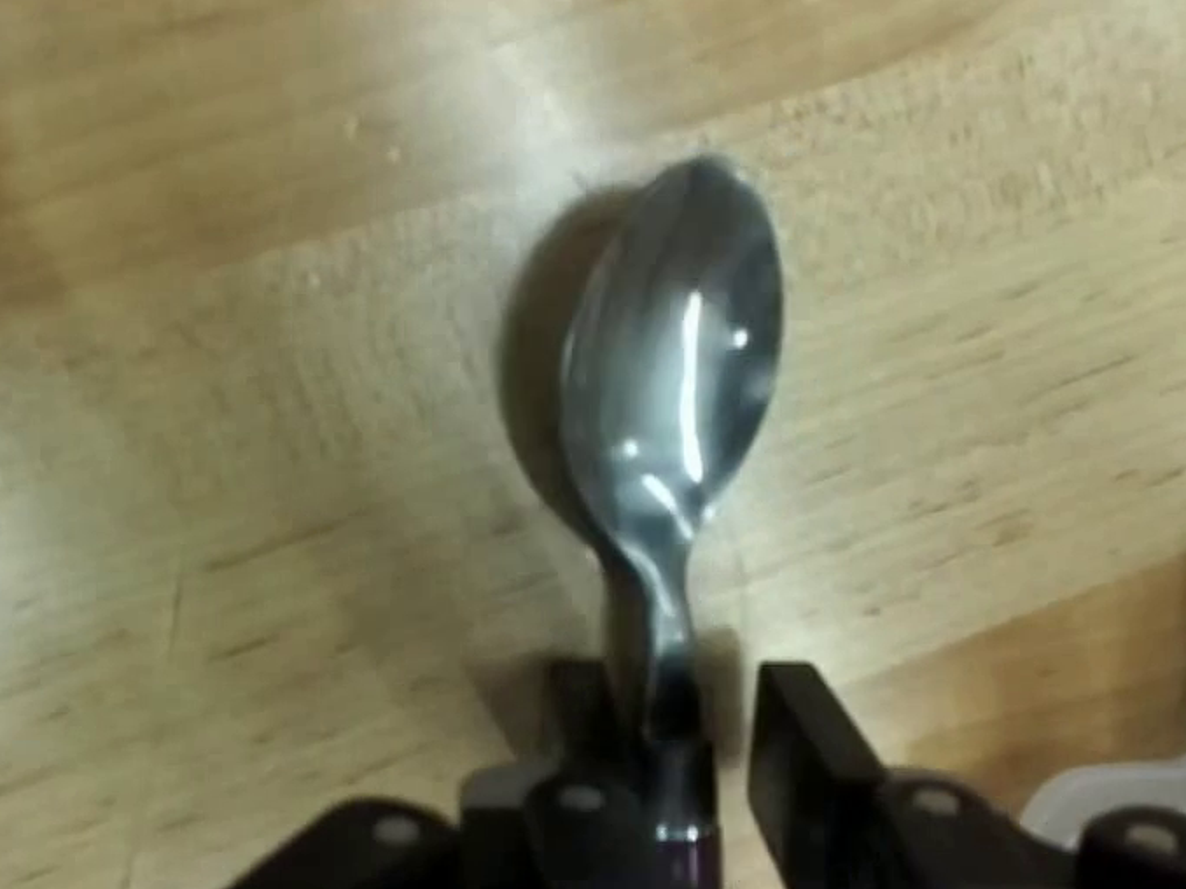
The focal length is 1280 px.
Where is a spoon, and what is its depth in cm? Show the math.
Position in the image: (674, 331)
Endpoints: (560, 435), (737, 469)
Apparent size = sqrt((737 - 560)^2 + (469 - 435)^2) = 180 px
Physical size ≈ 2.2 cm
Depth = focal length * physical size / apparent size = 1280 * 2.2 / 180 = 15.6 cm
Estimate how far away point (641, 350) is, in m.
0.147
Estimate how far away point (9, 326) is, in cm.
14.5
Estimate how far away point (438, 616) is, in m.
0.164
